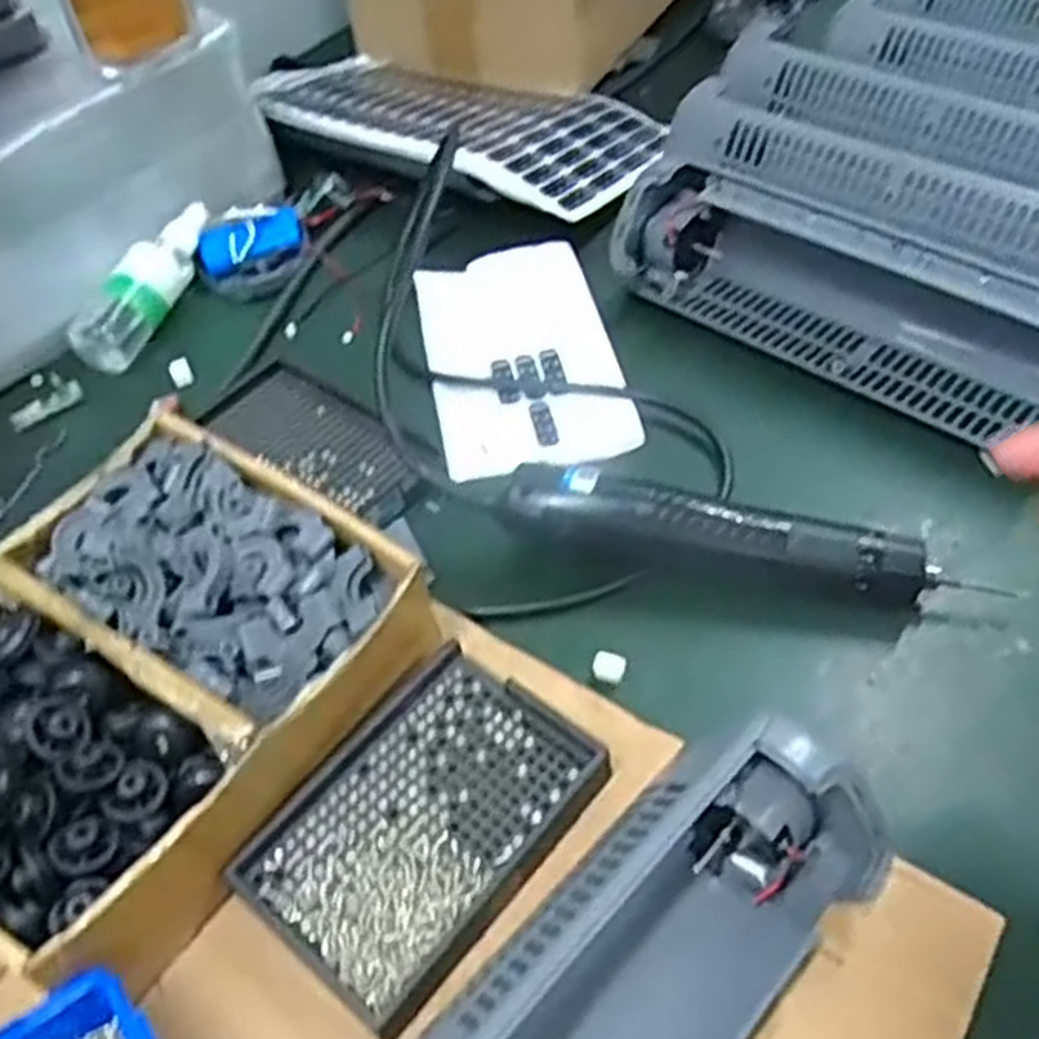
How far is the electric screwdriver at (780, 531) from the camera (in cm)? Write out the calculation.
Edges: (508, 484), (1015, 595)
Real span across the line of sight ≈ 25.0 cm
Span in the image = √((1015 − 508)² + (595 − 484)²) = 519 px
Focal length ≈ 980 px
Distance = focal length × real span ÷ span in the image = 980 × 25.0 ÷ 519 = 47.2 cm
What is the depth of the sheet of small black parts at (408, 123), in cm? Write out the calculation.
Edges: (267, 73), (628, 192)
Real span across the line of sight ≈ 28.7 cm
Span in the image = √((628 − 267)² + (192 − 73)²) = 380 px
Distance = focal length × real span ÷ span in the image = 980 × 28.7 ÷ 380 = 74.0 cm
